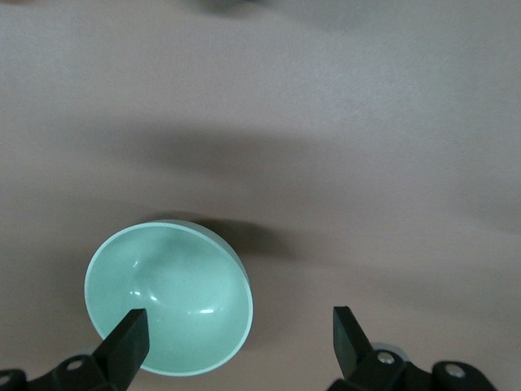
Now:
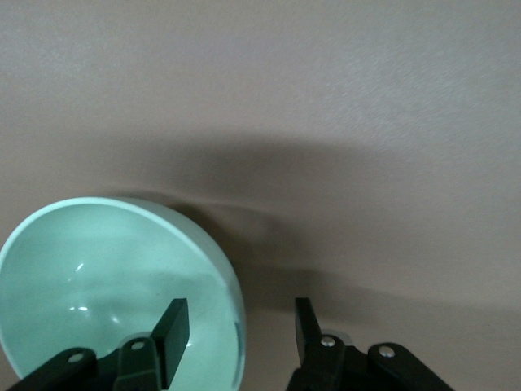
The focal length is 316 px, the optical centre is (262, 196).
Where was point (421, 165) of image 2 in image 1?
[355, 197]
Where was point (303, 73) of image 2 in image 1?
[284, 140]
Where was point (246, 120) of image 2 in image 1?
[247, 168]
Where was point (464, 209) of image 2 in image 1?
[380, 222]
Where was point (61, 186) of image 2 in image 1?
[114, 209]
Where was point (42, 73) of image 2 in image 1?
[103, 132]
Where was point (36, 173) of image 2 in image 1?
[95, 199]
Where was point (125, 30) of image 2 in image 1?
[166, 107]
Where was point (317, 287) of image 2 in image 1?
[293, 272]
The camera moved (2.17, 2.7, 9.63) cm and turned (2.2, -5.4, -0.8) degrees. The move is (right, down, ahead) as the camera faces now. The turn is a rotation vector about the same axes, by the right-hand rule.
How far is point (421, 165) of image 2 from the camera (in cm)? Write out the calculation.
Same point in image 1: (355, 197)
Lens distortion: small
Corrected for the turn = (355, 197) rotated by (-2.2, 5.4, 0.8) degrees = (388, 211)
Shift in y = 211 − 165 = 46 px
Pixels from centre = 211 − 196 = 15 px
Depth = (focal length × move down − pixels from centre × move ahead) / shift = (316 × 2.7 − 15 × 9.63) / 46 = (853.2 − 144.45) / 46 = 708.75 / 46 = 15.4 cm
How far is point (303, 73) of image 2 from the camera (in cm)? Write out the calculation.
Same point in image 1: (284, 140)
Lens distortion: small
Corrected for the turn = (284, 140) rotated by (-2.2, 5.4, 0.8) degrees = (315, 152)
Shift in y = 152 − 73 = 79 px
Pixels from centre = 152 − 196 = -44 px
Depth = (focal length × move down − pixels from centre × move ahead) / shift = (316 × 2.7 − (-44) × 9.63) / 79 = (853.2 − (-423.72)) / 79 = 1276.92 / 79 = 16.2 cm
